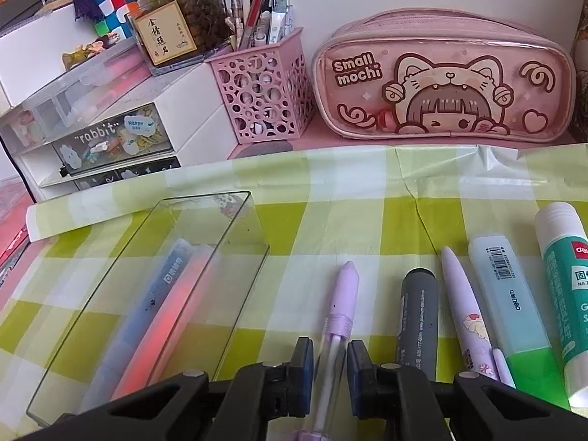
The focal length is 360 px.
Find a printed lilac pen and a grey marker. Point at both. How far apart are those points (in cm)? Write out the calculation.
Printed lilac pen: pixel (464, 310), depth ~ 16.2 cm
Grey marker: pixel (418, 315), depth ~ 15.6 cm
Offset across the image ~ 2.5 cm
Depth offset = 16.2 - 15.6 = 0.6 cm
Straight-line distance = sqrt(offset across the image**2 + depth offset**2) = sqrt(2.5**2 + 0.6**2) = 2.6 cm
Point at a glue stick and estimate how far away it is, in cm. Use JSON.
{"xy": [578, 301], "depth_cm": 13.6}
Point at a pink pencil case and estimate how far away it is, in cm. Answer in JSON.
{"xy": [442, 77], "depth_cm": 24.6}
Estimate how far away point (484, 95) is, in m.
0.248
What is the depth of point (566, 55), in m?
0.209
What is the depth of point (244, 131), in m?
0.342
